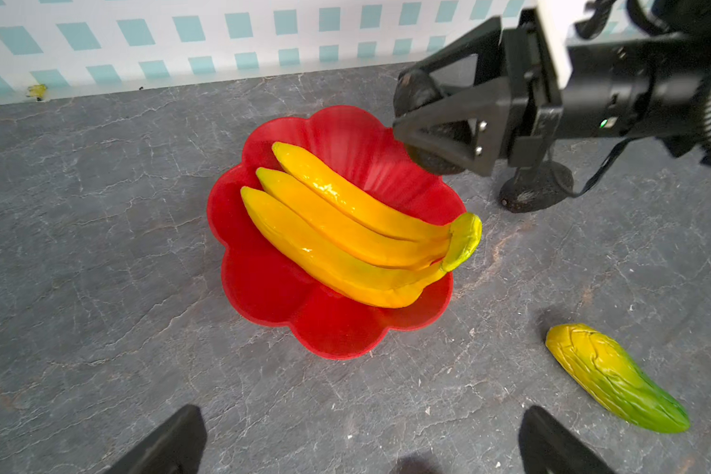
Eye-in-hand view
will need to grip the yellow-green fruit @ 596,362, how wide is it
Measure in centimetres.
4.8
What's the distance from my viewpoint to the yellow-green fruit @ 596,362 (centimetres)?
29.7
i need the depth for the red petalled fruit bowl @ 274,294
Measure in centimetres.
29.8
